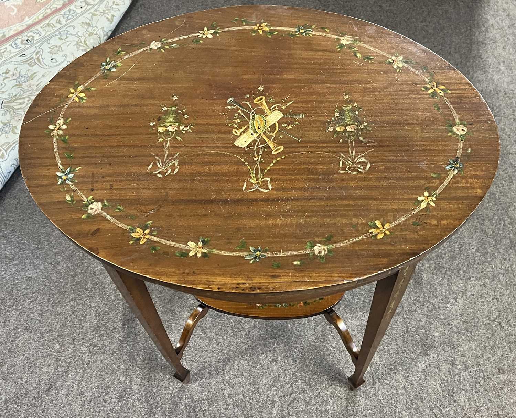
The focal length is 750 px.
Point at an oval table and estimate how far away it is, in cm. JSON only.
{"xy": [261, 165], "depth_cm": 128.9}
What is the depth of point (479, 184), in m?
1.241
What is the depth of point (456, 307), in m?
1.678
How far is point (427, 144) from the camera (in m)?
1.302
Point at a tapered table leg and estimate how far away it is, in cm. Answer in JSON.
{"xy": [379, 318], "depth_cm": 132.1}
